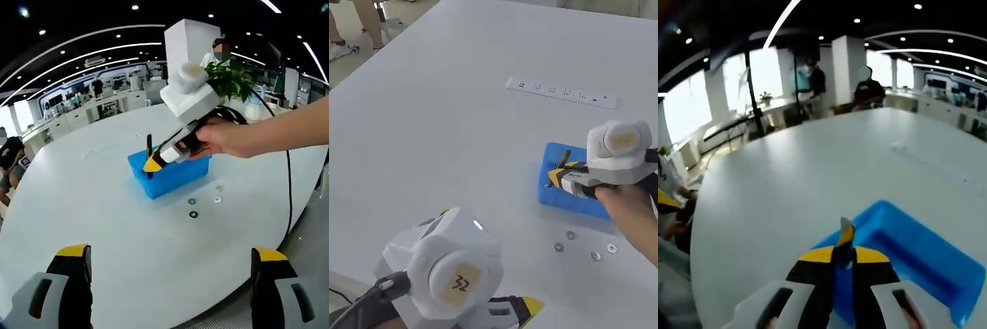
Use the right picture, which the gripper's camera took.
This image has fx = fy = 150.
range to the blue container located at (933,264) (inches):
3.8
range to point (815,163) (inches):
14.0
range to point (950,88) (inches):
114.3
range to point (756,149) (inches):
20.0
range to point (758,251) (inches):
6.7
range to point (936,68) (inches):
130.1
